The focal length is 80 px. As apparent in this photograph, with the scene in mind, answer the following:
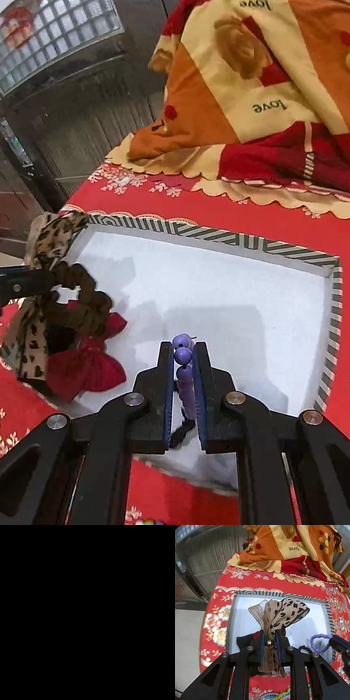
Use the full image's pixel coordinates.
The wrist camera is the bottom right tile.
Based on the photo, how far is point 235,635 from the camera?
22.0cm

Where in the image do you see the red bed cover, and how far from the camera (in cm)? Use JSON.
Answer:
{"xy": [297, 587], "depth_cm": 30.5}

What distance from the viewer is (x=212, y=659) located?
0.611ft

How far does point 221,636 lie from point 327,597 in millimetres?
454

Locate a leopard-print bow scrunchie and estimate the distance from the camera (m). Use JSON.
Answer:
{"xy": [284, 613], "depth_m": 0.109}

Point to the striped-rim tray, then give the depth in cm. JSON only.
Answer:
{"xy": [317, 599], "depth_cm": 24.3}

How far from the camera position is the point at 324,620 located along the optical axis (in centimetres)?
24.7

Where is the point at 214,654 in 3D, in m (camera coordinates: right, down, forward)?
(-0.147, 0.124, 0.193)

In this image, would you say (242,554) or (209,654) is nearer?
(209,654)

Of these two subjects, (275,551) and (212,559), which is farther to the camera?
(212,559)

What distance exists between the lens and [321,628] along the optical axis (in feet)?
0.769

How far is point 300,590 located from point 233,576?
0.283 metres

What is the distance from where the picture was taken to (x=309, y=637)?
22.2 cm

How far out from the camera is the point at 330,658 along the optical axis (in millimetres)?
168

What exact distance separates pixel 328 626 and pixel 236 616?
317 millimetres

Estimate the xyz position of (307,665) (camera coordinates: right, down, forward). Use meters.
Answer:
(0.041, 0.051, 0.058)

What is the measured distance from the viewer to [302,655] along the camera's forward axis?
6.6 centimetres

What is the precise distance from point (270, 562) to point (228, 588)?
0.681 feet

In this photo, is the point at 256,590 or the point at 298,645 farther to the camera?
the point at 256,590

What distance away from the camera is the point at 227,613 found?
24.9 centimetres
